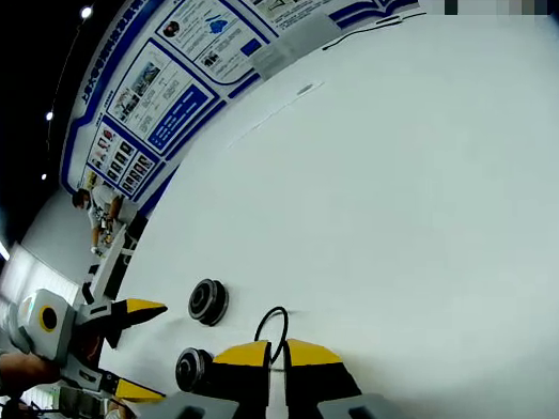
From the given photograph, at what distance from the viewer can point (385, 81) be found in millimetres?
261

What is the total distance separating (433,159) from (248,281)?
18.4 cm

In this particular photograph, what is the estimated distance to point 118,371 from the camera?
26.3 centimetres

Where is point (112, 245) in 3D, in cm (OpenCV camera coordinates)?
(-157.2, 29.2, 170.0)

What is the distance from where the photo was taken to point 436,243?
10.7cm

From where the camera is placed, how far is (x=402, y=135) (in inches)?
7.00

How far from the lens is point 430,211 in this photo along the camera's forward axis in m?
0.121

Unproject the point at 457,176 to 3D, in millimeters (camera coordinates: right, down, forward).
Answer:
(121, -26, 118)

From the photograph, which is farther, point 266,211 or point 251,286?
point 266,211

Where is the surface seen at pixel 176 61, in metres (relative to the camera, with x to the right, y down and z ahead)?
(-0.988, -1.497, 1.726)

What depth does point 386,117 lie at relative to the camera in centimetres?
20.9

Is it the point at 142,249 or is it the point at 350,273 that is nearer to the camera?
the point at 350,273

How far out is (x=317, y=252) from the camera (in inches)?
6.38

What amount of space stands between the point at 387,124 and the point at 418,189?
0.323 feet

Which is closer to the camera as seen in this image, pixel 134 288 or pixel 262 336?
pixel 262 336

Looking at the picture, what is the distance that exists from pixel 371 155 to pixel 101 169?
3889mm

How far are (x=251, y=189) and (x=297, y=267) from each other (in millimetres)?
160

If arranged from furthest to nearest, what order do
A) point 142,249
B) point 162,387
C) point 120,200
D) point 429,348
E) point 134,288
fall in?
point 120,200 > point 142,249 > point 134,288 > point 162,387 > point 429,348

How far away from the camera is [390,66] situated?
0.921ft

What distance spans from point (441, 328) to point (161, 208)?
0.779 meters

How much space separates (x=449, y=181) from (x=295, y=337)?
147 mm

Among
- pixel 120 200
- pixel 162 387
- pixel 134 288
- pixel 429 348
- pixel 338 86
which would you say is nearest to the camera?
pixel 429 348

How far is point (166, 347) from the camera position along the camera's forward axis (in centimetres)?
20.9
